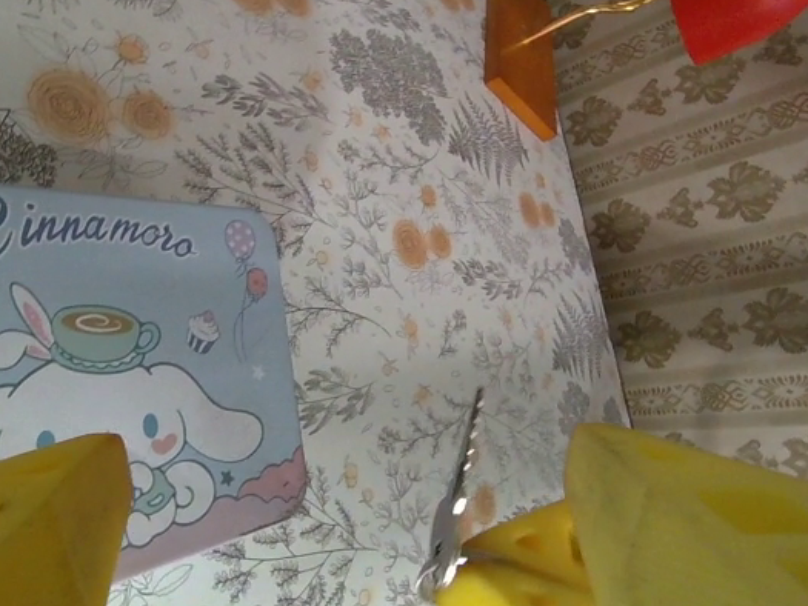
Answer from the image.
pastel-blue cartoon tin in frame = YES
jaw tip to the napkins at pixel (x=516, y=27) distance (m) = not in view
